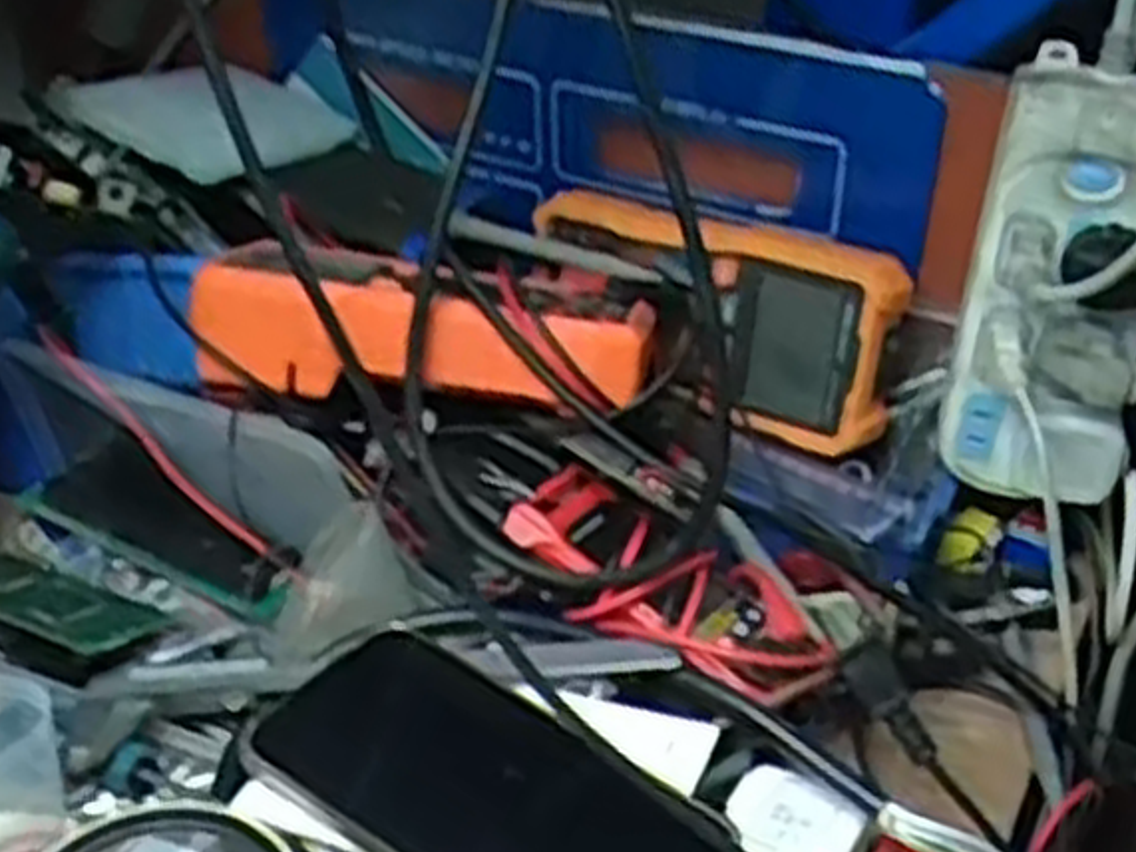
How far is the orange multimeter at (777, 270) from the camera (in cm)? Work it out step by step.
Opposite edges: (532, 217), (908, 310)
Real span ≈ 17.3 cm
Span in pixels = √((908 - 532)² + (310 - 217)²) = 387 px
Focal length ≈ 1510 px
Depth = focal length · real span / span in pixels = 1510 · 17.3 / 387 = 67.5 cm
